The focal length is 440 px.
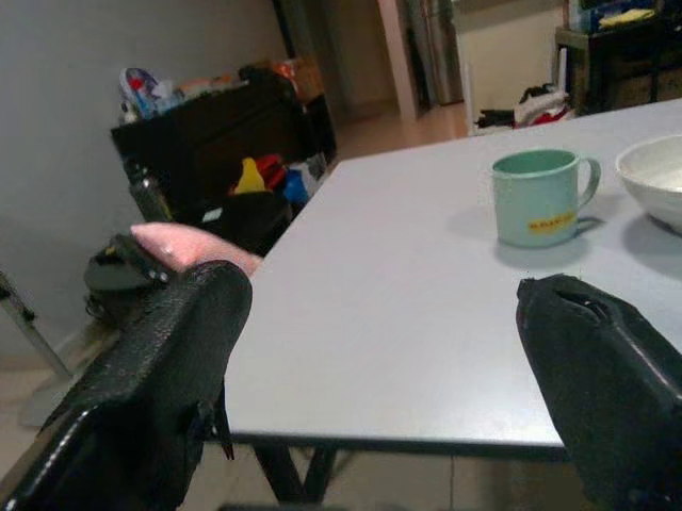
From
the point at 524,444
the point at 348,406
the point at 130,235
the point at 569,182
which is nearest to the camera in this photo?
the point at 524,444

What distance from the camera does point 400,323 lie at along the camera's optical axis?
1.253 feet

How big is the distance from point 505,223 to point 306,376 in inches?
9.51

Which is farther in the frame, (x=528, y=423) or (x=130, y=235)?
(x=130, y=235)

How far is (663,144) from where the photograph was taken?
0.426 m

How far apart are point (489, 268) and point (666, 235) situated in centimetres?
15.7

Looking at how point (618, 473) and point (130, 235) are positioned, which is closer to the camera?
point (618, 473)

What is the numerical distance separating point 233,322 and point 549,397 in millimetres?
67

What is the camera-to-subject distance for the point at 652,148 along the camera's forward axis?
0.425m

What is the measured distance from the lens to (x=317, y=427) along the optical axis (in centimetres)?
30.5

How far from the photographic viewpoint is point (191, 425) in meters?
0.072

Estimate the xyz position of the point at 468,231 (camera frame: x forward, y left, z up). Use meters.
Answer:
(0.490, -0.139, 0.030)

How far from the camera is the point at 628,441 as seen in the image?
0.211ft

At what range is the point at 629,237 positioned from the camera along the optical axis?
401 mm

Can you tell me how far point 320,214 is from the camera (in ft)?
2.175

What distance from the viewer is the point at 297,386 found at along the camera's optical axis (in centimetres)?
34.6

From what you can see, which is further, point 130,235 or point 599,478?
point 130,235

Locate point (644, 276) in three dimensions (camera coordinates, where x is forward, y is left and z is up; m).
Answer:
(0.350, -0.243, -0.015)

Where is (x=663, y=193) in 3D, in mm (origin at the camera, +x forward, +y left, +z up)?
(338, -250, 51)

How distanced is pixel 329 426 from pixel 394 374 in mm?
63

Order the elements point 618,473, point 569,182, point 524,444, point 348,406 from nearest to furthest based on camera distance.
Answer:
point 618,473, point 524,444, point 348,406, point 569,182
